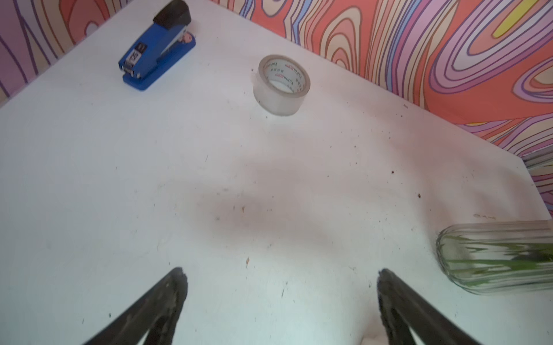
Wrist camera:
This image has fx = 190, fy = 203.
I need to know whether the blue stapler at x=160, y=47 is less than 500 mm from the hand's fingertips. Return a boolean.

True

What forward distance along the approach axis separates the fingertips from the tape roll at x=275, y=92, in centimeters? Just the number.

27.4

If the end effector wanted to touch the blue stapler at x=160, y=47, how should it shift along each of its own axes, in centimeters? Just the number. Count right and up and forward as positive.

-17.6, 11.1, 27.4

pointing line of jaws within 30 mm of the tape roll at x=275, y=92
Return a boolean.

False

